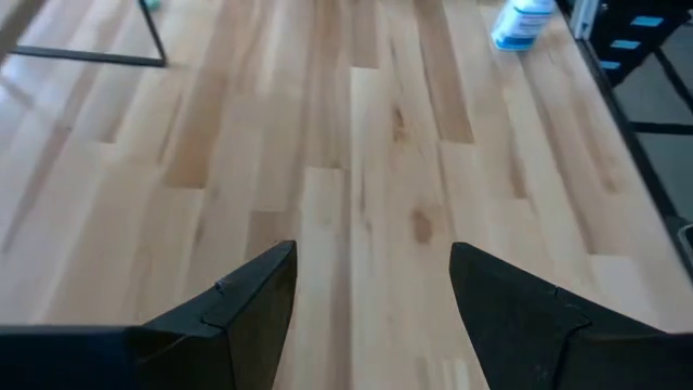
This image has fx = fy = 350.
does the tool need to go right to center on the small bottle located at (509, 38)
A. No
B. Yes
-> B. Yes
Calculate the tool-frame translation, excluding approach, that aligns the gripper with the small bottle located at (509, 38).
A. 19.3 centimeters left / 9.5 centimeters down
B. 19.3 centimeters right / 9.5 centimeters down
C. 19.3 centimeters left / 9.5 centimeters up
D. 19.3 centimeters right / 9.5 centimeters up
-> D. 19.3 centimeters right / 9.5 centimeters up
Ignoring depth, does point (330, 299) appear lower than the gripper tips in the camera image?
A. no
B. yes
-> B. yes
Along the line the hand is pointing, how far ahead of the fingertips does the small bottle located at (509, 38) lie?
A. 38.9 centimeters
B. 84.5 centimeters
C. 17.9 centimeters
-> A. 38.9 centimeters
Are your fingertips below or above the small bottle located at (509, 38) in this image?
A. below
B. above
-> A. below
